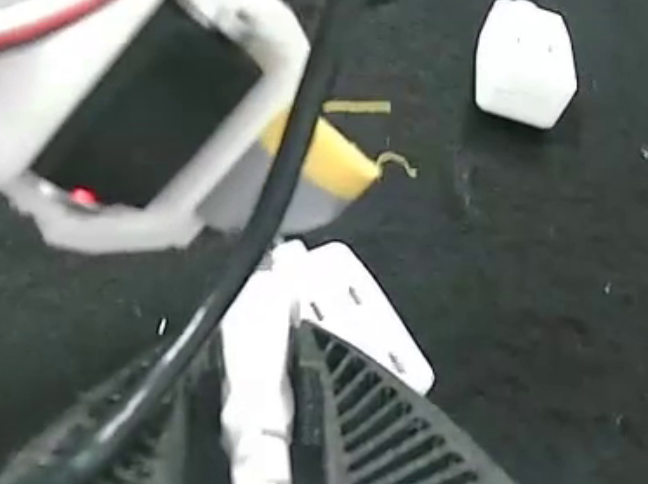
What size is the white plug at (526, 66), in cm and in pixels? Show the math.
True size ≈ 4.1 cm
Edge pixels: (511, 118), (544, 10)
Size in pixels = √((544 − 511)² + (118 − 10)²) = 113 px
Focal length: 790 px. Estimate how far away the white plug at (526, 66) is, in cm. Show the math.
Distance from the camera = focal length × true size ÷ size in pixels = 790 × 4.1 ÷ 113 = 28.7 cm
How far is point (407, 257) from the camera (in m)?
0.241
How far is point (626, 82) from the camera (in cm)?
30.1
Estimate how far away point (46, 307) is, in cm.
21.1
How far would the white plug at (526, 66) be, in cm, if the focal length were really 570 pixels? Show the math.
Distance from the camera = focal length × true size ÷ size in pixels = 570 × 4.1 ÷ 113 = 20.7 cm
